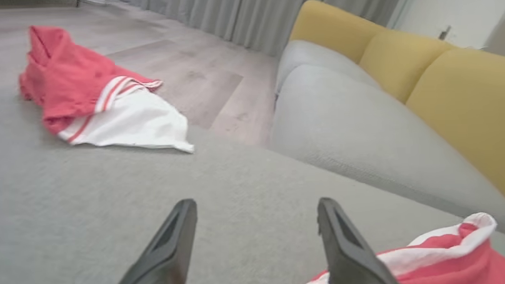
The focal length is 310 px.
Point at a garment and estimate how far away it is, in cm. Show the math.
Pixel: (103, 109)
Edge pixels: (27, 65), (191, 152)
Size in pixels = sqrt((191 - 27)**2 + (152 - 65)**2) = 186 px
Actual size ~ 19.1 cm
Distance from the camera = focal length * actual size / size in pixels = 310 * 19.1 / 186 = 31.8 cm
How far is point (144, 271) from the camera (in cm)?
7.3
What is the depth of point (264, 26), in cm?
338.1
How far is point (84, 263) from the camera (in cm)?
19.1
